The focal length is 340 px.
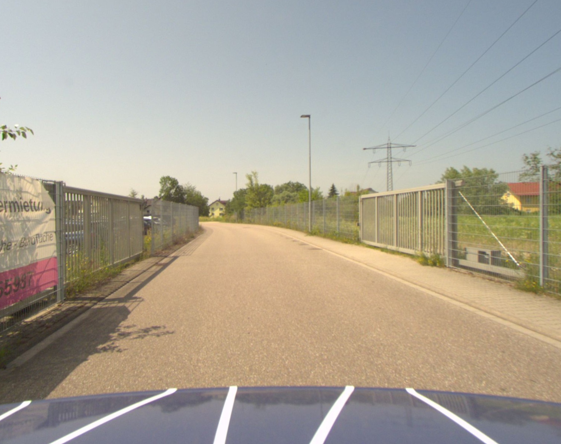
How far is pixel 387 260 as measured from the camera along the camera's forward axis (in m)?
11.1

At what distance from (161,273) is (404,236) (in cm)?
757

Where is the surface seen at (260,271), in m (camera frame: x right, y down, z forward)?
(-0.58, 1.35, 9.44)

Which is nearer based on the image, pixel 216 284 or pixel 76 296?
pixel 76 296

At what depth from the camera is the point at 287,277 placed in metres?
8.67

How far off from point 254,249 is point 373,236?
4918 millimetres

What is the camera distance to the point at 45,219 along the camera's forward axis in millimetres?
4990

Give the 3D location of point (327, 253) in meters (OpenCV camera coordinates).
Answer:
(1.66, 1.15, 13.17)

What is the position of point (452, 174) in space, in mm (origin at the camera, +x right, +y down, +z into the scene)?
(23821, -6689, 52252)

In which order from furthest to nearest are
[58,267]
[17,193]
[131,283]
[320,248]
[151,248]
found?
[320,248], [151,248], [131,283], [58,267], [17,193]

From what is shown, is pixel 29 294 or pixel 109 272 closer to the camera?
pixel 29 294

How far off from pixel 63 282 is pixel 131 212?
4851 millimetres

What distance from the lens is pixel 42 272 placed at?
487 cm

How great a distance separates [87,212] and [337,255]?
27.3 feet

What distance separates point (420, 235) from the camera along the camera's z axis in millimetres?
10133

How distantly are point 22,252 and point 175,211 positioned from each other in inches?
497

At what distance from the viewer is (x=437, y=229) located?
9665 millimetres

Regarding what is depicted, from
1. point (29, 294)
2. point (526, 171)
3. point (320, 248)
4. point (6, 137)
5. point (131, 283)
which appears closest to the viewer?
point (6, 137)

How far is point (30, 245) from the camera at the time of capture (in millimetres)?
4573

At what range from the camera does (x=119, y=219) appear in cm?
936

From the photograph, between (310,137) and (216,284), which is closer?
(216,284)

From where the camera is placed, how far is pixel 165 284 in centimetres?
797

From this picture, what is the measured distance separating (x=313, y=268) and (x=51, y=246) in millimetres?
6863
